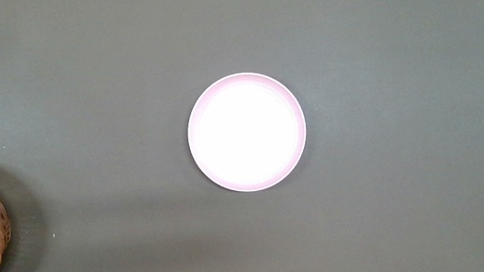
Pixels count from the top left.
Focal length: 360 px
To fit around the round pale pink plate at (246, 131), the fingers should spread 7.7 inches.
From the lens, the round pale pink plate at (246, 131) is about 23.6 inches away.
